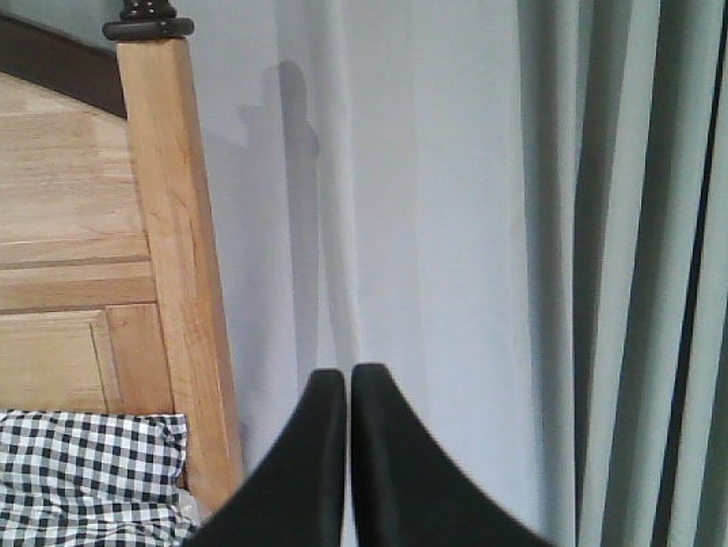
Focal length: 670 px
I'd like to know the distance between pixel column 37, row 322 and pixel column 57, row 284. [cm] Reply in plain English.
The vector from pixel column 37, row 322 to pixel column 57, row 284 has a length of 5.0 centimetres.
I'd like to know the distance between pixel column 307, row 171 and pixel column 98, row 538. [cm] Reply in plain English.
The vector from pixel column 307, row 171 to pixel column 98, row 538 has a length of 46.8 centimetres.
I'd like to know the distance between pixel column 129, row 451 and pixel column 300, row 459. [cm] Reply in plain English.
The vector from pixel column 129, row 451 to pixel column 300, row 459 has a length of 72.4 centimetres.
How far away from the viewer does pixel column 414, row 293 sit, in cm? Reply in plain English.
The camera is separated from pixel column 414, row 293 by 89.9 centimetres.
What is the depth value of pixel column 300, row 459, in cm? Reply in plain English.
Pixel column 300, row 459 appears at a camera distance of 8.9 centimetres.
